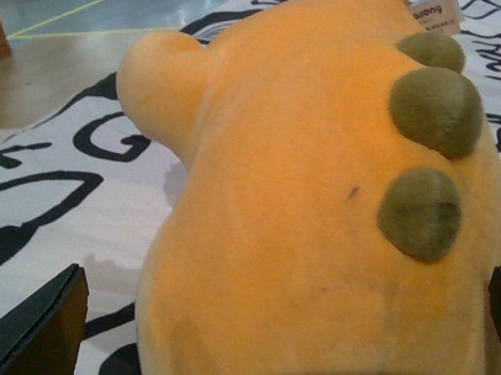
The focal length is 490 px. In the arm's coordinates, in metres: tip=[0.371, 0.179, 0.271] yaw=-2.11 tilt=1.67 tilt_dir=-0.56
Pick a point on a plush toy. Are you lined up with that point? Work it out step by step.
Plush toy: at (316, 329)
Spot straight below the gripper: (282, 283)
Gap right in the picture ≈ 0.005 m
Gap up in the picture ≈ -0.007 m
Picture right, in the arm's axes = (cos(yaw), sin(yaw)) = (cos(-2.11), sin(-2.11)) = (-0.513, -0.858)
Picture up, in the arm's axes = (-sin(yaw), cos(yaw)) = (0.858, -0.513)
Move = gap right × picture right + gap up × picture up = 0.005 × (-0.513, -0.858) + (-0.007) × (0.858, -0.513) = (-0.009, -0.001) m
Target = tip + move = (0.371, 0.179) + (-0.009, -0.001) = (0.362, 0.178) m
Distance to move = √((-0.009)² + (-0.001)²) = 0.009 m
Lined up (within 0.02 m)? 0.009 < 0.02, so yes
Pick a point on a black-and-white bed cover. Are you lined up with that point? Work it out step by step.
Black-and-white bed cover: at (75, 190)
Spot straight below the gripper: (282, 283)
Gap right in the picture ≈ -0.118 m
Gap up in the picture ≈ 0.179 m
Picture right, in the arm's axes = (cos(yaw), sin(yaw)) = (cos(-2.11), sin(-2.11)) = (-0.513, -0.858)
Picture up, in the arm's axes = (-sin(yaw), cos(yaw)) = (0.858, -0.513)
Move = gap right × picture right + gap up × picture up = -0.118 × (-0.513, -0.858) + 0.179 × (0.858, -0.513) = (0.214, 0.009) m
Target = tip + move = (0.371, 0.179) + (0.214, 0.009) = (0.585, 0.188) m
Distance to move = √(0.214² + 0.009²) = 0.214 m
Lined up (within 0.02 m)? 0.214 ≥ 0.02, so no
